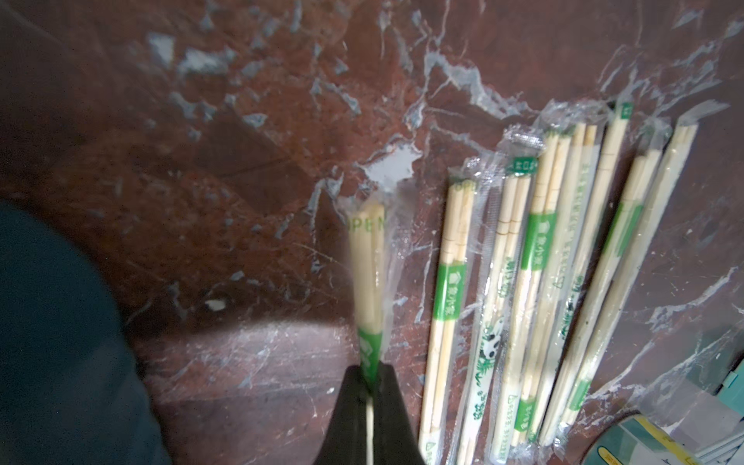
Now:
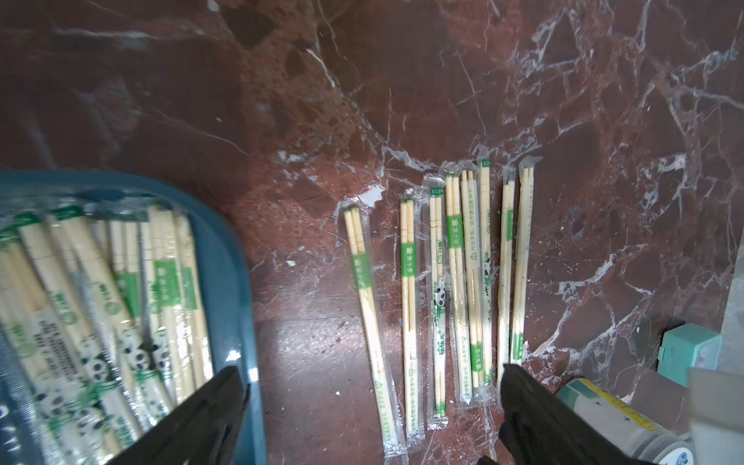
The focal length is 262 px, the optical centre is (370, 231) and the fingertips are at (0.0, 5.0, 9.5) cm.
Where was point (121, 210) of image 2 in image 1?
out of view
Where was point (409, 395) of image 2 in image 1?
out of view
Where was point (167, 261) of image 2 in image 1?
out of view
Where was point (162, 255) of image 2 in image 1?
out of view
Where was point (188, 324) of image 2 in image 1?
out of view
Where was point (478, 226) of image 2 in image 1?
[580, 232]
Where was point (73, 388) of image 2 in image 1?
out of view
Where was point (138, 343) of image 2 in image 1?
out of view
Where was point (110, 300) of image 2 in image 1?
out of view
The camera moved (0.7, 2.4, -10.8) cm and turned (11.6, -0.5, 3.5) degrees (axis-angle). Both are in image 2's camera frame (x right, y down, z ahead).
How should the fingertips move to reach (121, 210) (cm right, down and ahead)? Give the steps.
In image 1: out of view, so can't triangulate
Estimated depth ≈ 15.5 cm
Right of the camera = (x - centre x) * depth / focal length = (121 - 370) * 15.5 / 262 = -14.7 cm
Down from the camera = (y - centre y) * depth / focal length = (210 - 231) * 15.5 / 262 = -1.2 cm
Offset = (right, down, depth) - fingertips = (-14.7, -1.2, 15.5) - (0.0, 5.0, 9.5) = (-14.7, -6.2, 6.0) cm
Between the fingers? no
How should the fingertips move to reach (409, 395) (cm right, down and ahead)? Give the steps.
In image 1: out of view, so can't triangulate
Estimated depth ≈ 23.4 cm
Right of the camera ≈ 3.4 cm
Down from the camera ≈ 13.8 cm
Offset = (right, down, depth) - fingertips = (3.4, 13.8, 23.4) - (0.0, 5.0, 9.5) = (3.4, 8.8, 13.9) cm
Between the fingers? no
